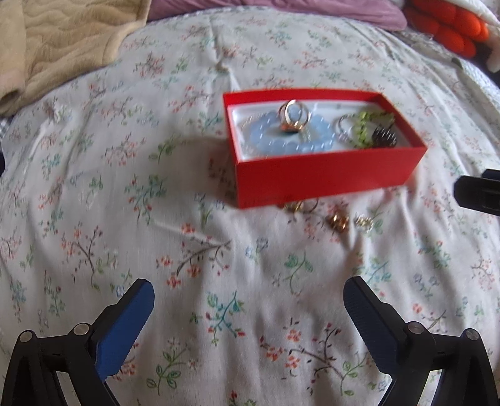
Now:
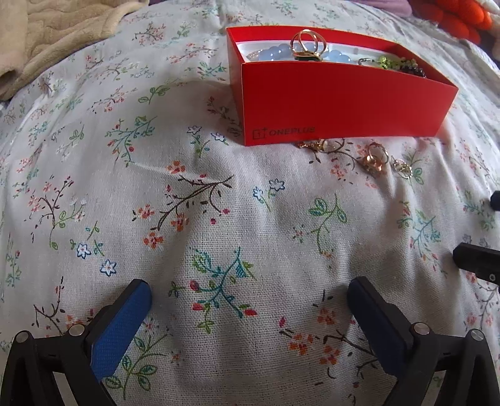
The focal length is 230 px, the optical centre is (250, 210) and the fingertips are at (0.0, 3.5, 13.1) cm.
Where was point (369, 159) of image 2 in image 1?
[335, 219]
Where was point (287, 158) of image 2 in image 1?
[270, 221]
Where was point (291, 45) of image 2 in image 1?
[279, 113]
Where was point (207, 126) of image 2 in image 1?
[210, 194]
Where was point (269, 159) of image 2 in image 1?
[257, 222]
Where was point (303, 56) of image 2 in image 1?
[289, 127]
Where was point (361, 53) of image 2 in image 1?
[343, 107]
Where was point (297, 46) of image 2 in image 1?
[284, 118]
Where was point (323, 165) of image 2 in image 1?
[298, 225]
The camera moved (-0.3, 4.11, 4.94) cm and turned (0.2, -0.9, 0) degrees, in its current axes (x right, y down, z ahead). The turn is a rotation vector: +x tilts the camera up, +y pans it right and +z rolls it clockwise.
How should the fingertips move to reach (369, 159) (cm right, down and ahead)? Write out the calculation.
Match in image 1: (335, 219)
Lens distortion: too large to triangulate
Depth ≈ 13.6 cm
Right of the camera ≈ 7.9 cm
Down from the camera ≈ -3.4 cm
Offset = (right, down, depth) − fingertips = (7.9, -3.4, 13.6) − (0.0, 3.5, 13.1) = (7.9, -6.9, 0.5) cm
Between the fingers? no
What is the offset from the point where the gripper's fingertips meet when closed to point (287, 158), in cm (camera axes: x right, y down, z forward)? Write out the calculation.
Match in image 1: (270, 221)
Lens distortion: small
Without the rotation = (270, 221) rotated by (-0.2, 0.9, 0) degrees = (274, 222)
Parallax in y = 222 − 158 = 64 px
Pixels from centre = 222 − 210 = 12 px
Depth = (focal length × move down − pixels from centre × move ahead) / parallax = (230 × 4.11 − 12 × 4.94) / 64 = (945.3 − 59.28) / 64 = 886.02 / 64 = 13.8 cm
Right of the camera = (x − centre x) × depth / focal length = (287 − 250) × 13.8 / 230 = 2.2 cm
Down from the camera = (y − centre y) × depth / focal length = (158 − 210) × 13.8 / 230 = -3.1 cm
Offset = (right, down, depth) − fingertips = (2.2, -3.1, 13.8) − (0.0, 3.5, 13.1) = (2.2, -6.6, 0.7) cm
Between the fingers? no
